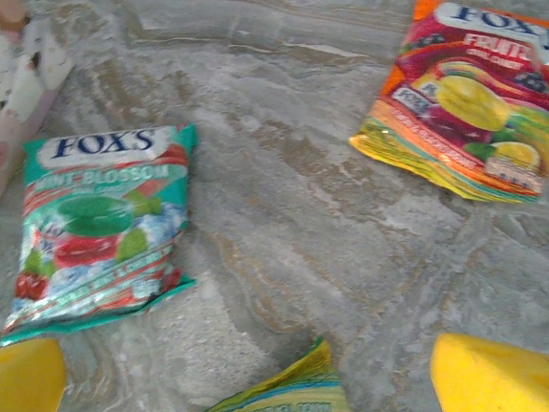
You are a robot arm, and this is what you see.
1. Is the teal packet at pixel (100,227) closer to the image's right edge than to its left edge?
no
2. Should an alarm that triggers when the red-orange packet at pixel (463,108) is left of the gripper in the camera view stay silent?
yes
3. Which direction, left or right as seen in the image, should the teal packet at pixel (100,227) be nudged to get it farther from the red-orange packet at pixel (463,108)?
left
